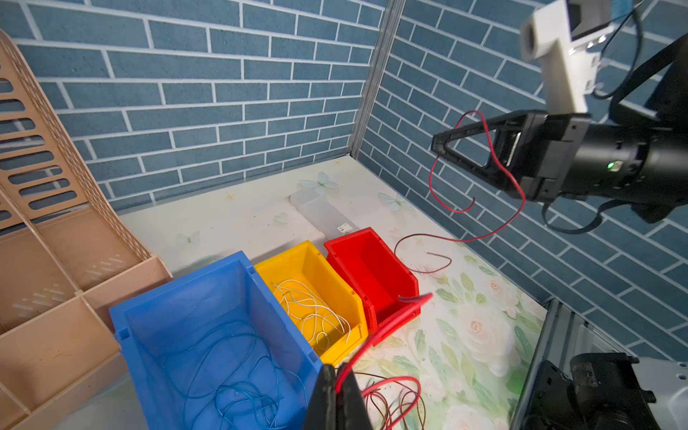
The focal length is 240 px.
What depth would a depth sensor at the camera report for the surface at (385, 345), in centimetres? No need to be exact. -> 42 cm
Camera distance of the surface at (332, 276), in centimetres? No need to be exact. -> 40 cm
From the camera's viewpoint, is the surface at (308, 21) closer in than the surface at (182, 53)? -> no
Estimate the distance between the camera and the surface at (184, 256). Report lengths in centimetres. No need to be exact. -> 44 cm
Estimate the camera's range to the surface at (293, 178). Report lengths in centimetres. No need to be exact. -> 68 cm
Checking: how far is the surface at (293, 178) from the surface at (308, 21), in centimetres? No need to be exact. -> 33 cm
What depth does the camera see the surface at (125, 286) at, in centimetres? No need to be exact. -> 31 cm
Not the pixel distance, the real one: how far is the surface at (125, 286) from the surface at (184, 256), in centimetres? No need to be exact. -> 13 cm
